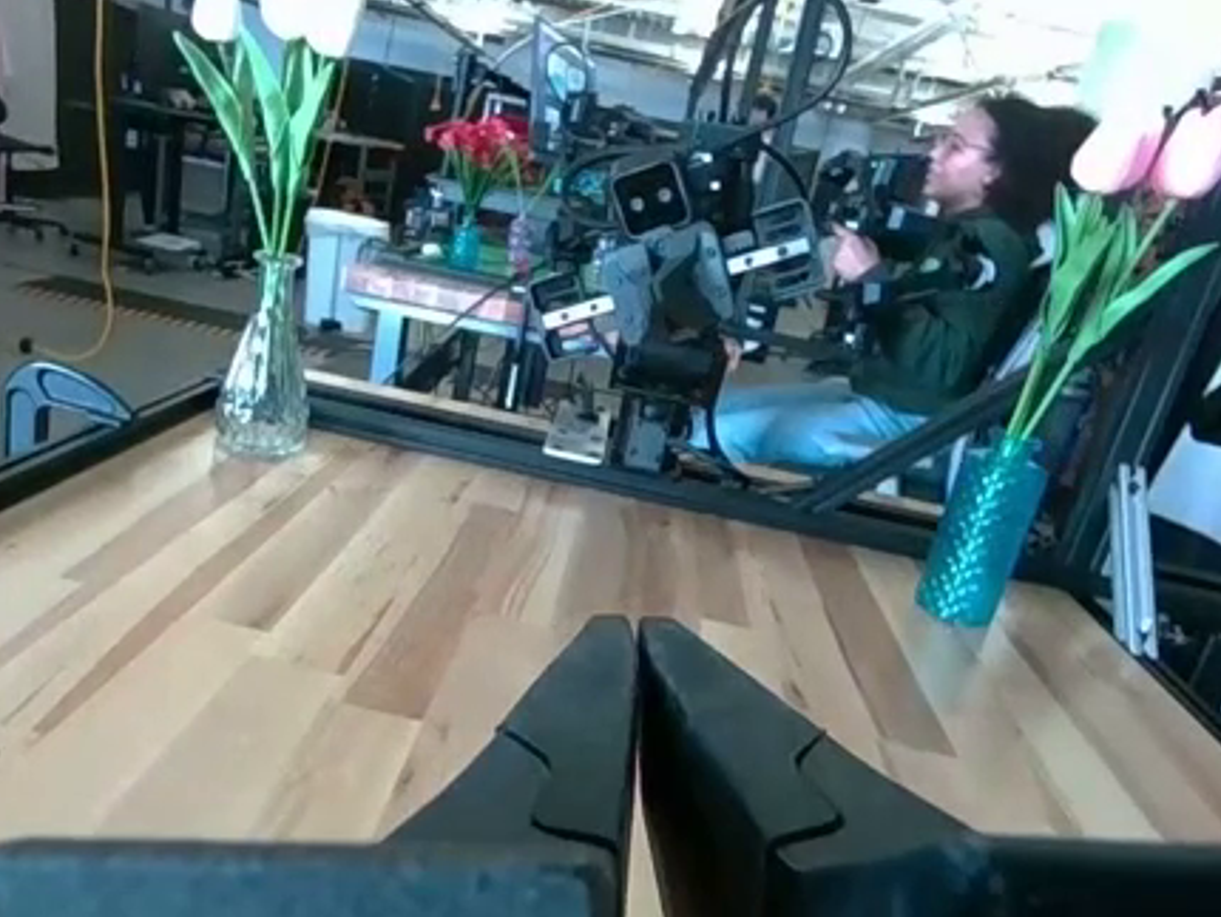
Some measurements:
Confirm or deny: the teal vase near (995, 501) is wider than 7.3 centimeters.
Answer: no
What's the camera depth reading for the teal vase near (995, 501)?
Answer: around 61.7 centimeters
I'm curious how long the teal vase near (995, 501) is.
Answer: around 13.2 centimeters
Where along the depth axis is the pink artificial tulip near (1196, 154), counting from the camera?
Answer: around 49.8 centimeters
